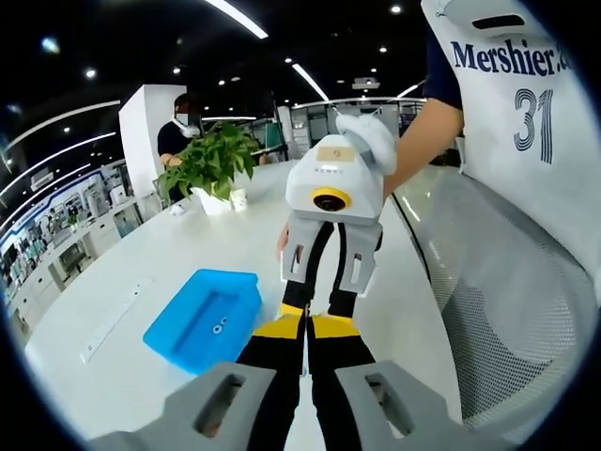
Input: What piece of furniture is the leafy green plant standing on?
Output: The white table
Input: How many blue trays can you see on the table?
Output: One
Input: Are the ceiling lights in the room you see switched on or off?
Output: Switched on
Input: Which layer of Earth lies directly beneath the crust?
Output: The mantle
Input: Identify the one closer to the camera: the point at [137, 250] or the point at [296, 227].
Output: point at [296, 227]
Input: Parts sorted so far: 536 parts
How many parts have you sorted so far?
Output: I have sorted 536 parts so far.
